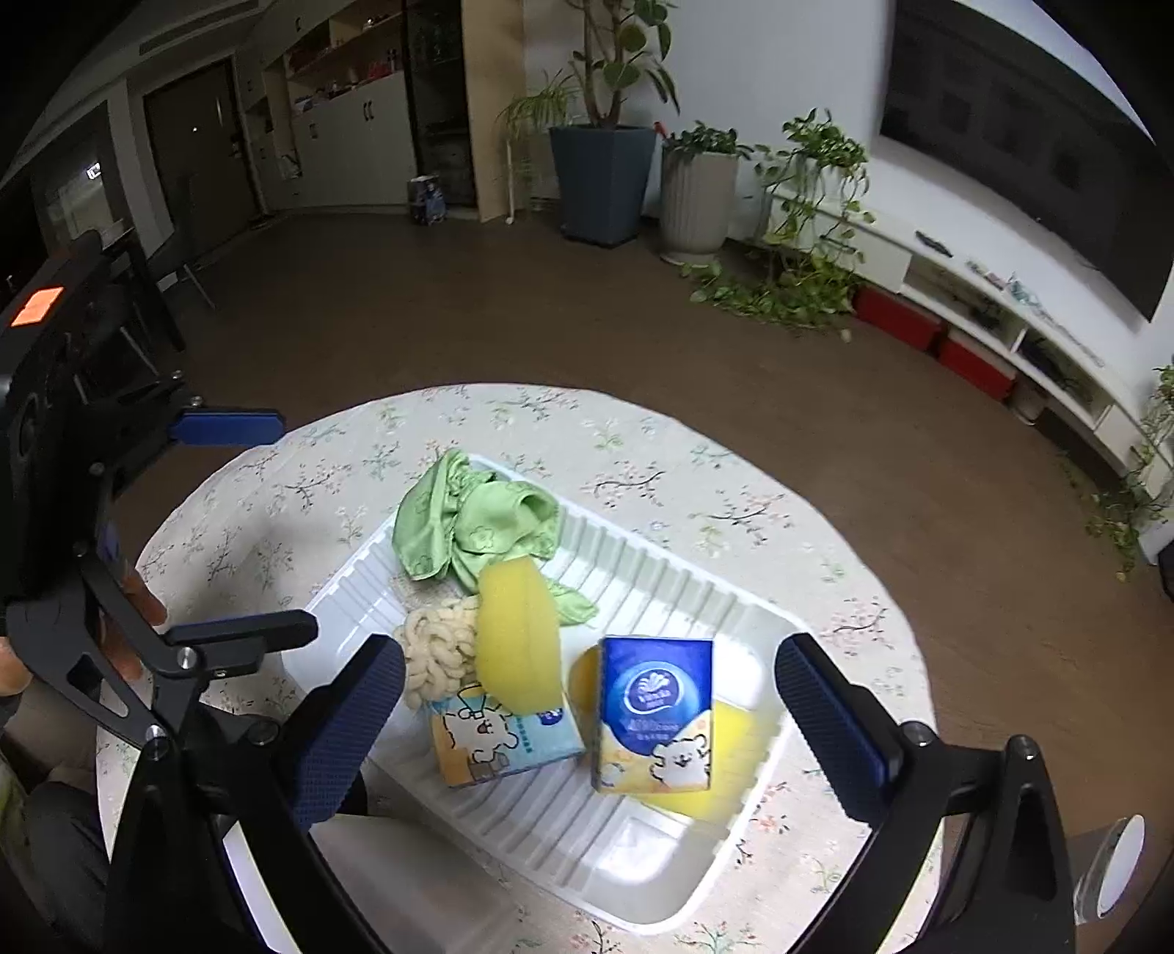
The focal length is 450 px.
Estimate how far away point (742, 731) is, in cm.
20.7
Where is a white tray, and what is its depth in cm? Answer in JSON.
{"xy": [637, 866], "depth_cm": 18.3}
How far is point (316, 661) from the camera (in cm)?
23.3
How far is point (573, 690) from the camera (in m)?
0.24
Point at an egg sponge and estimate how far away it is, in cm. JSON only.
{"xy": [519, 657], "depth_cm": 18.1}
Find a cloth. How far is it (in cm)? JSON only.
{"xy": [462, 518], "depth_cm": 24.6}
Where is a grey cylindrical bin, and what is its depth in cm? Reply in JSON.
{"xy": [695, 183], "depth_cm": 120.9}
